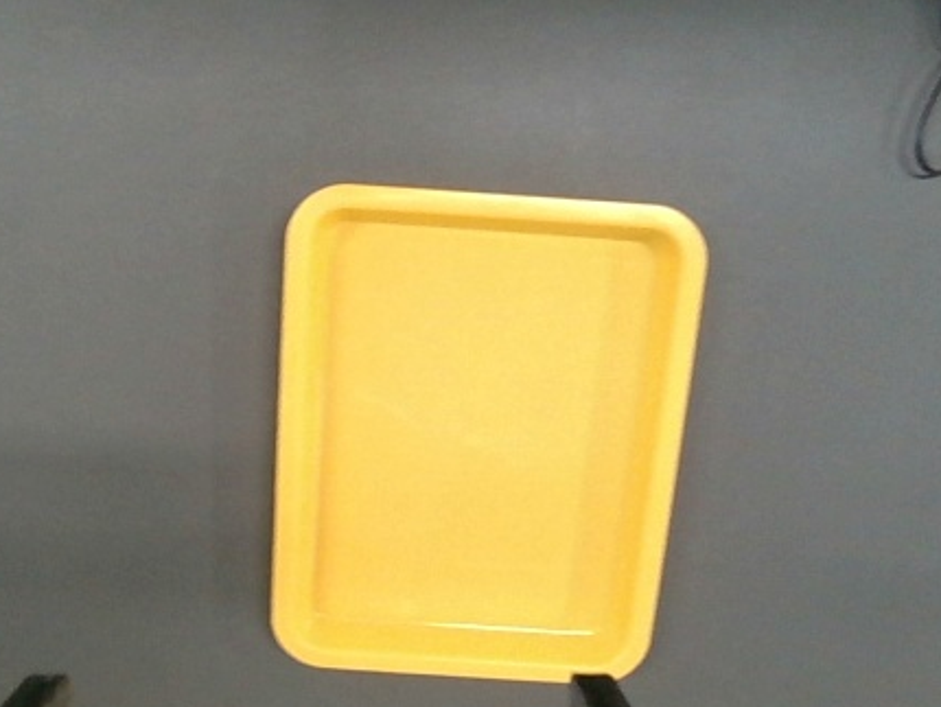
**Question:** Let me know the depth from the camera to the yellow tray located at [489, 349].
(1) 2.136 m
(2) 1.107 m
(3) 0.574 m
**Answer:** 3

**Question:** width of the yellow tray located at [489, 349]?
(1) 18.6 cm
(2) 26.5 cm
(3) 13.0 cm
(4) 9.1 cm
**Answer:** 2

